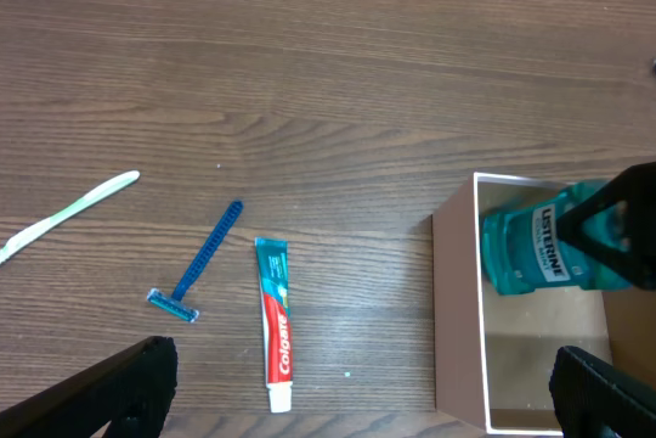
Measured against the claw, the pale green toothbrush at <122, 181> lies left.
From the end effector fingertips to the blue razor at <170, 303> it is 291 mm.
Depth-wise, along the approach, the pale green toothbrush at <122, 181> lies in front of the fingers by 270 mm.
